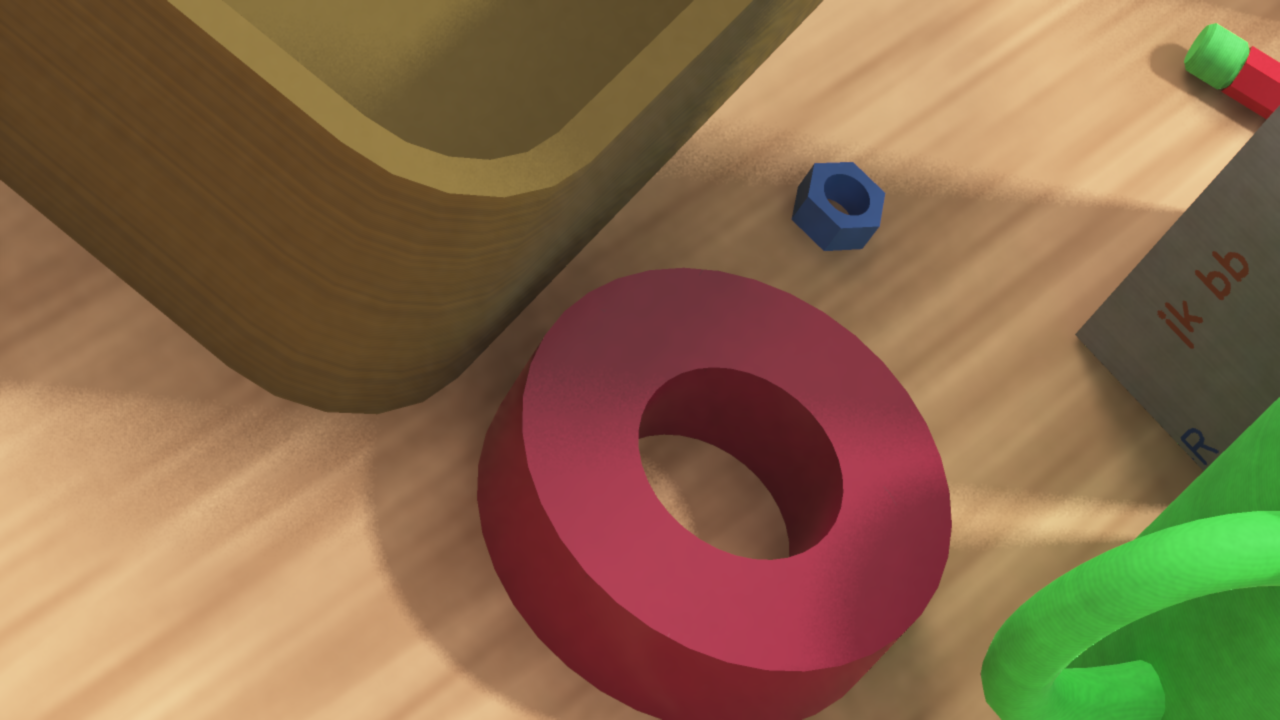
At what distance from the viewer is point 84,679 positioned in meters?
0.386

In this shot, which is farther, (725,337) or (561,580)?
(725,337)

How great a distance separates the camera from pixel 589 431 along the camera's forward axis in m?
0.416

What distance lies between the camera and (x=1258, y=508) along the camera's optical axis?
0.406m

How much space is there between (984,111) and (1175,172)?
3.8 cm

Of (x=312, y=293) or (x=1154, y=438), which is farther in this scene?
(x=1154, y=438)

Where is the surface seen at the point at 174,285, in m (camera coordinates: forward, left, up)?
(0.417, 0.066, 0.011)

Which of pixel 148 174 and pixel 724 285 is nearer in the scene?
pixel 148 174

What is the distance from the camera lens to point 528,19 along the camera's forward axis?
477mm

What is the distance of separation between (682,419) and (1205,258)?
0.088 meters

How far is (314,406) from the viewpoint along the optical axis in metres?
0.423

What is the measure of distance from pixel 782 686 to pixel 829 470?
38 millimetres

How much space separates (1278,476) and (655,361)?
0.090 m

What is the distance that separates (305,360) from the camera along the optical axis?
0.415 meters

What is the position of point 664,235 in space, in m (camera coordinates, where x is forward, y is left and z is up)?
(0.467, -0.004, 0.020)

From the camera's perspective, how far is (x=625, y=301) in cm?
43.1

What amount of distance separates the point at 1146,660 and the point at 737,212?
0.101 metres

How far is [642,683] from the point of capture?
41.1 centimetres

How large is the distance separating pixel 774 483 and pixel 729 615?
0.042m

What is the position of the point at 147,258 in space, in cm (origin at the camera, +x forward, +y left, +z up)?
(41.7, 6.9, 1.4)

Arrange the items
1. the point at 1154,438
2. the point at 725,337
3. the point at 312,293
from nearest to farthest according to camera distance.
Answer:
the point at 312,293 → the point at 725,337 → the point at 1154,438

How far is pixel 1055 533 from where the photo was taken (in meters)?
0.464

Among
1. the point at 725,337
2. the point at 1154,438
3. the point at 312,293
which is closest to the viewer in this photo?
the point at 312,293
